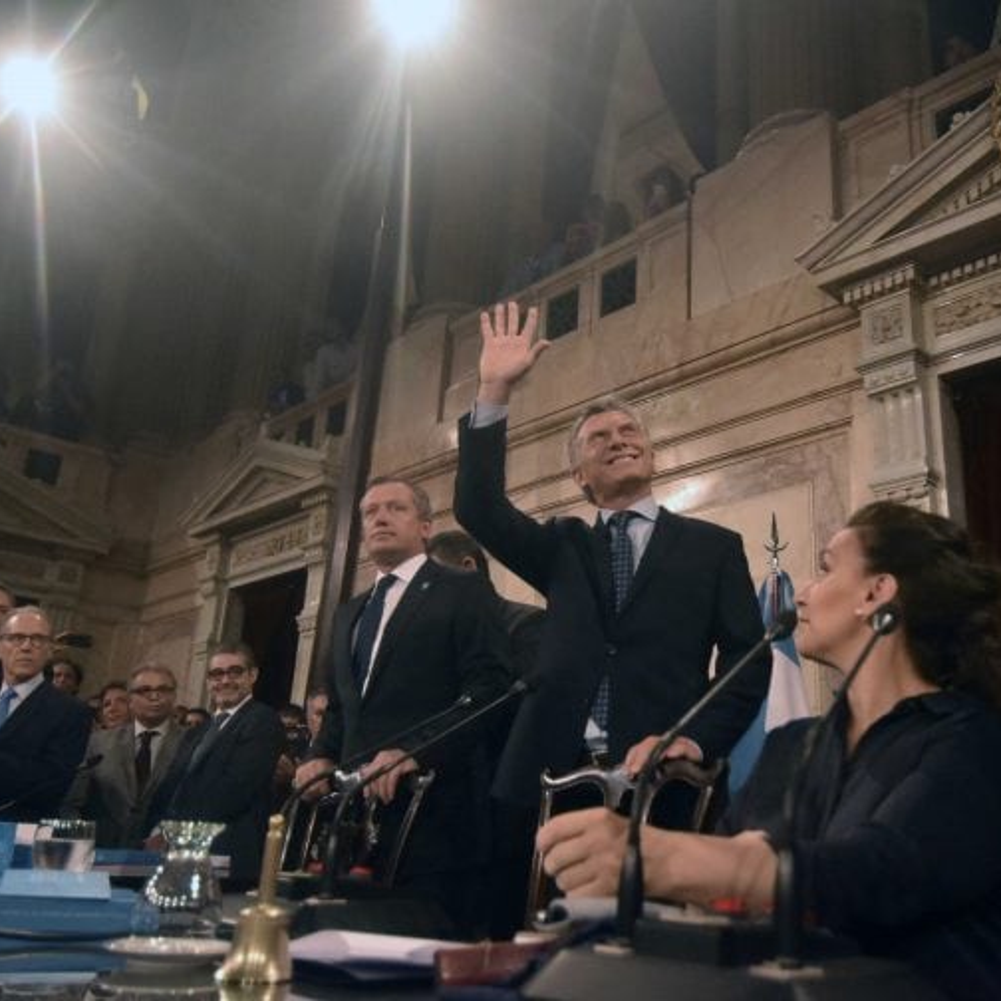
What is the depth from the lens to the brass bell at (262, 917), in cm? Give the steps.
Edges: (271, 816), (271, 996)
Physical size across the view ≈ 16.0 cm
Size in pixels = 996 − 816 = 180 px
Focal length ≈ 1020 px
Depth = focal length × physical size / size in pixels = 1020 × 16.0 / 180 = 90.7 cm
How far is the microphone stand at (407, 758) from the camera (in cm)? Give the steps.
Edges: (278, 810), (469, 712)
Physical size across the view ≈ 41.0 cm
Size in pixels = √((469 − 278)² + (810 − 712)²) = 215 px
Depth = focal length × physical size / size in pixels = 1020 × 41.0 / 215 = 194.5 cm
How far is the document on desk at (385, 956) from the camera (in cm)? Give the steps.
Edges: (289, 950), (436, 964)
Physical size across the view ≈ 13.9 cm
Size in pixels = √((436 − 289)² + (964 − 950)²) = 148 px
Depth = focal length × physical size / size in pixels = 1020 × 13.9 / 148 = 95.8 cm
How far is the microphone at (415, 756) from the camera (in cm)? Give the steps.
Edges: (523, 680), (321, 896)
Physical size across the view ≈ 38.3 cm
Size in pixels = √((523 − 321)² + (896 − 680)²) = 296 px
Depth = focal length × physical size / size in pixels = 1020 × 38.3 / 296 = 132.0 cm
